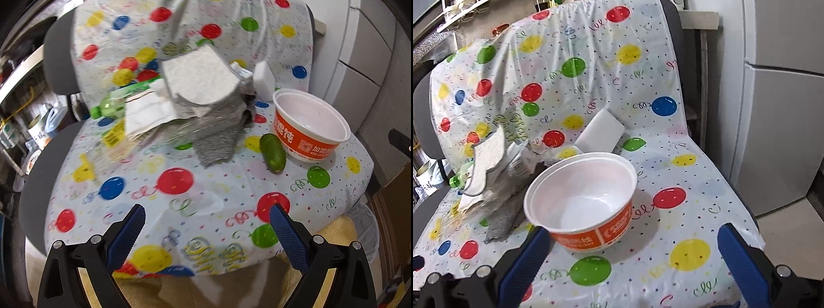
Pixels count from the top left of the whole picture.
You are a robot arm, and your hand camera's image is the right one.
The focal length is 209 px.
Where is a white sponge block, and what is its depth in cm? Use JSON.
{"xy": [600, 134], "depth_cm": 40.7}
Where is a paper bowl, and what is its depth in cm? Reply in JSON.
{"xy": [583, 200], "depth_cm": 33.1}
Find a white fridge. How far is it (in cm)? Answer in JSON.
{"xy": [792, 78], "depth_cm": 38.4}
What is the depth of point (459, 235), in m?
0.279
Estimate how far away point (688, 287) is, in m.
0.199
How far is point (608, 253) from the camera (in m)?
0.247
